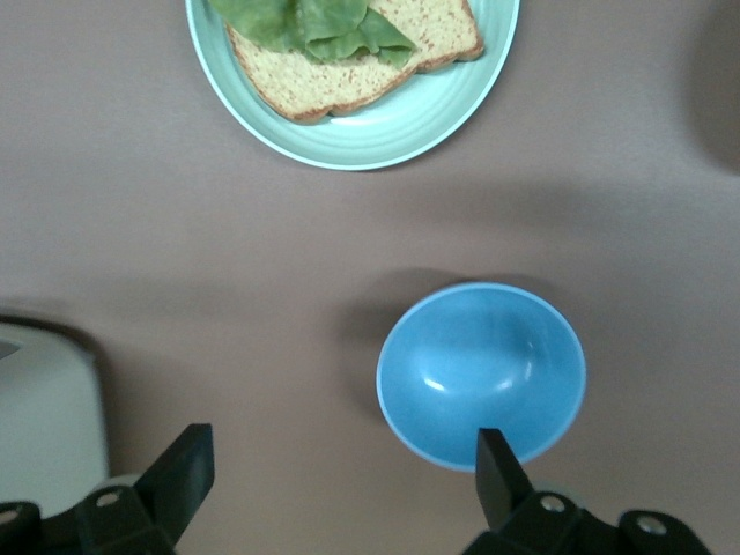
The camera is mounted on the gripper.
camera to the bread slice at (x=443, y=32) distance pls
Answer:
Its depth is about 26.7 cm.
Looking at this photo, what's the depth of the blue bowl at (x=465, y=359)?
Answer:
34.2 cm or so.
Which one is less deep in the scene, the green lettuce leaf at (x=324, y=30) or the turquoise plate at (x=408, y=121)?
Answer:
Should be the green lettuce leaf.
